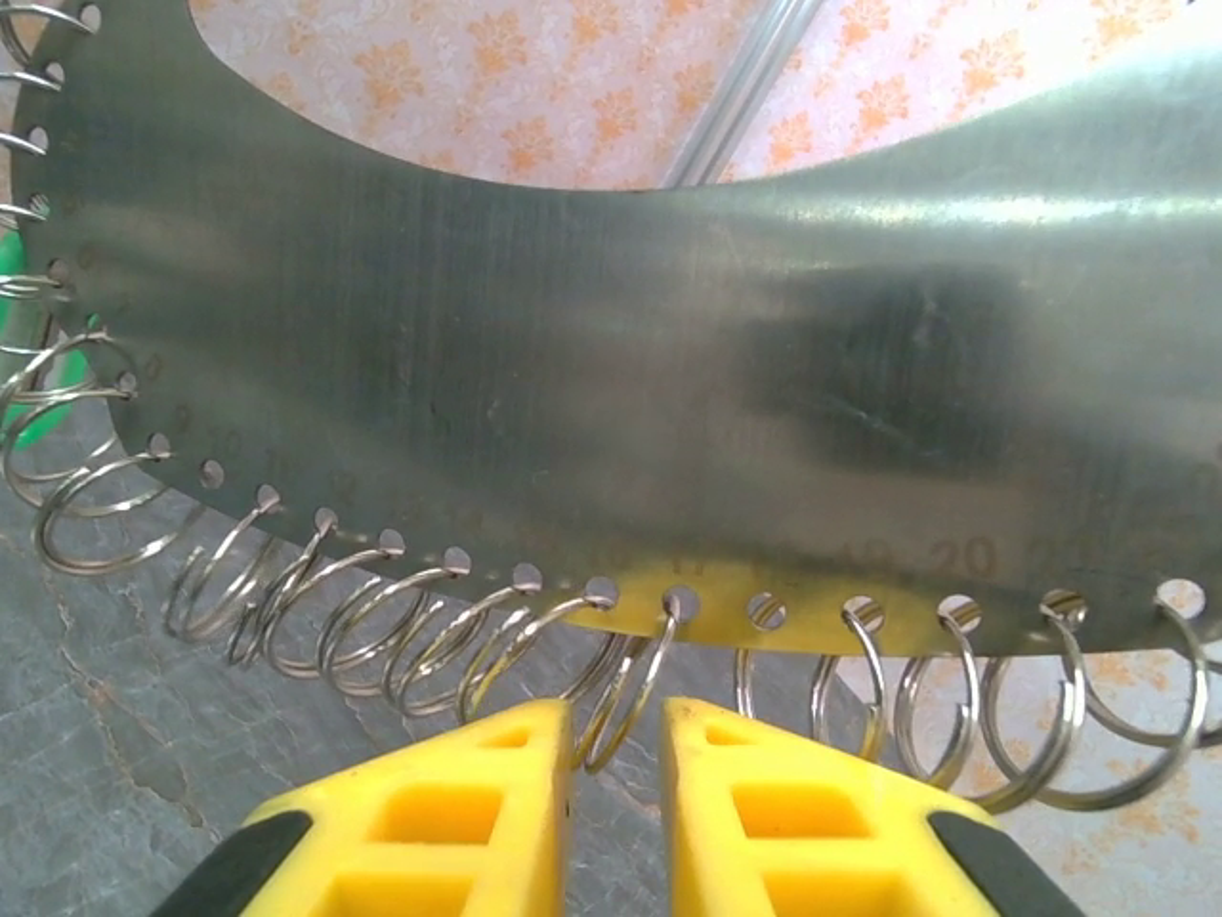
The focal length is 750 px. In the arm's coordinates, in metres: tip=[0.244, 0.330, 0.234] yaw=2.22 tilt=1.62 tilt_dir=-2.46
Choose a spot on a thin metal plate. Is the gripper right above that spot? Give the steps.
Thin metal plate: at (913, 373)
Going straight down, the gripper lands at: (621, 733)
Error right in the picture: about 0.003 m
Error up in the picture: about 0.000 m
Picture right, in the arm's axes = (cos(yaw), sin(yaw)) = (cos(2.22), sin(2.22)) = (-0.605, 0.797)
Picture up, in the arm's axes = (-sin(yaw), cos(yaw)) = (-0.797, -0.605)
Move = error right * picture right + error up * picture up = 0.003 * (-0.605, 0.797) + 0.000 * (-0.797, -0.605) = (-0.002, 0.002) m
Goal = tip + move = (0.244, 0.330) + (-0.002, 0.002) = (0.242, 0.332) m
Distance to move = sqrt((-0.002)^2 + 0.002^2) = 0.003 m
Lined up (within 0.02 m)? 0.003 < 0.02, so yes
